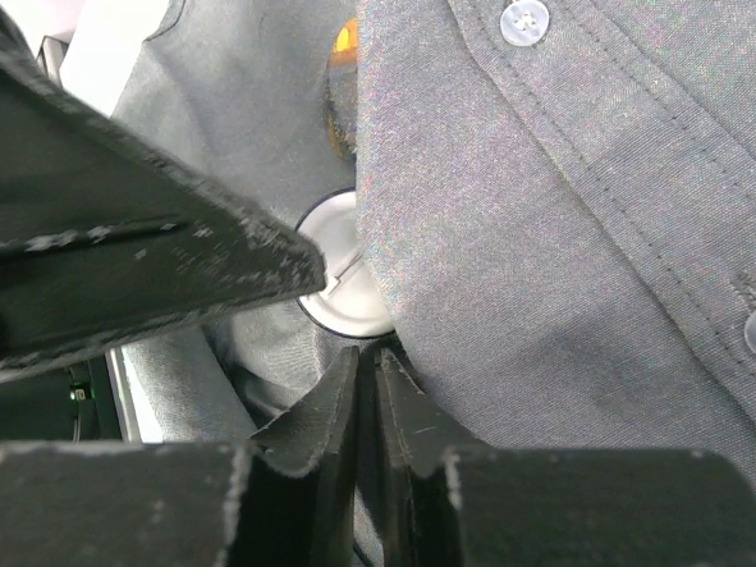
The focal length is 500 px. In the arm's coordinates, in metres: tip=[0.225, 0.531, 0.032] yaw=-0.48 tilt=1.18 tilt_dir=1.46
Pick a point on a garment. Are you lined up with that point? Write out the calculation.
Garment: at (567, 204)
Spot straight below the gripper: (373, 357)
Offset right in the picture ≈ 0.061 m
Offset up in the picture ≈ 0.033 m
Picture right, in the arm's axes = (cos(yaw), sin(yaw)) = (cos(-0.48), sin(-0.48)) = (0.887, -0.462)
Picture up, in the arm's axes = (-sin(yaw), cos(yaw)) = (0.462, 0.887)
Move = offset right × picture right + offset up × picture up = 0.061 × (0.887, -0.462) + 0.033 × (0.462, 0.887) = (0.069, 0.001) m
Target = tip + move = (0.225, 0.531) + (0.069, 0.001) = (0.294, 0.532) m
Distance to move = √(0.069² + 0.001²) = 0.069 m
Lined up (within 0.02 m)? 0.069 ≥ 0.02, so no
